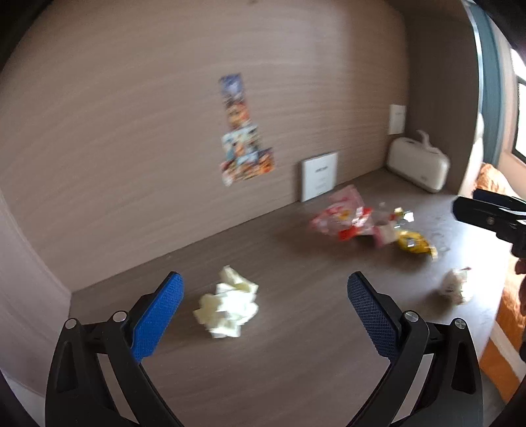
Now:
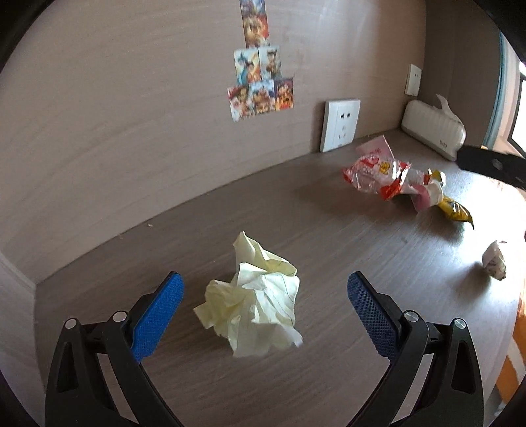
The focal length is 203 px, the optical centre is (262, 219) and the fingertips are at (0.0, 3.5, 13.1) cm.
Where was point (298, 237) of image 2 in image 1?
[270, 269]
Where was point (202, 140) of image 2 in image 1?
[204, 200]
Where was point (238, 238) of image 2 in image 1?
[223, 269]
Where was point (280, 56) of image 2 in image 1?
[260, 132]
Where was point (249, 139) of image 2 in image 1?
[240, 198]
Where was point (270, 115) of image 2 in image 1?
[255, 178]
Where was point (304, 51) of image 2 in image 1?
[280, 123]
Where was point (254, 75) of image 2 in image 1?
[240, 151]
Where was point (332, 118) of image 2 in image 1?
[309, 174]
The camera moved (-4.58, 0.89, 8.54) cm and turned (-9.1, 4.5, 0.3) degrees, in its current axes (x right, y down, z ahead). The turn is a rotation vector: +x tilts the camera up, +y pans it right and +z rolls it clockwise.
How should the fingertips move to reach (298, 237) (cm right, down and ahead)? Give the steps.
Match in image 1: (270, 269)
Lens distortion: small
Without the rotation = (270, 269) rotated by (9.1, -4.5, -0.3) degrees = (254, 236)
Disparity in x = 254 − 298 = -44 px
Pixels from centre = 254 − 262 = -8 px
Depth = (focal length × move right − pixels from centre × move ahead) / disparity = (203 × (-4.58) − (-8) × 8.54) / (-44) = (-929.74 − (-68.32)) / (-44) = -861.42 / (-44) = 19.6 cm
Right of the camera = (x − centre x) × depth / focal length = (298 − 262) × 19.6 / 203 = 3.5 cm
Down from the camera = (y − centre y) × depth / focal length = (237 − 219) × 19.6 / 203 = 1.7 cm
From the fingertips = (right, down, depth) − fingertips = (3.5, 1.7, 19.6) − (0.0, 3.5, 13.1) = (3.5, -1.8, 6.5) cm
Would closing now pinch that exact spot? no
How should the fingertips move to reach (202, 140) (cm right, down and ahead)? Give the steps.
Match in image 1: (204, 200)
Lens distortion: too large to triangulate
Depth ≈ 19.7 cm
Right of the camera ≈ -6.4 cm
Down from the camera ≈ -8.5 cm
From the fingertips = (right, down, depth) − fingertips = (-6.4, -8.5, 19.7) − (0.0, 3.5, 13.1) = (-6.4, -12.0, 6.6) cm
Would closing now pinch that exact spot? no
